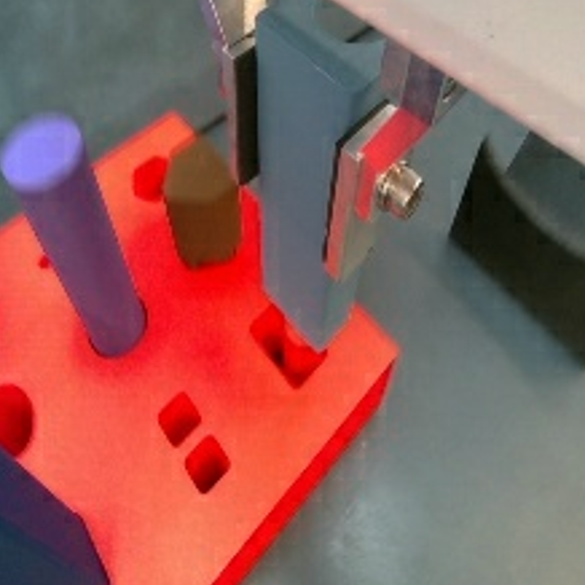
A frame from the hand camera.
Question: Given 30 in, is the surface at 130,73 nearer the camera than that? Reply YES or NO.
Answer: YES

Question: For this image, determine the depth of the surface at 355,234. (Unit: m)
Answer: Approximately 0.133 m

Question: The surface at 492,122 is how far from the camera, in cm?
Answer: Approximately 41.7 cm

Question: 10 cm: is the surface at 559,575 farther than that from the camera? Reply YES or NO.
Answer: YES

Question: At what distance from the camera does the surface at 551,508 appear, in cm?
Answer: Approximately 25.6 cm

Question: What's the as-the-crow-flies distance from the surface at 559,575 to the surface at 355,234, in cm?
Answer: Approximately 21.3 cm

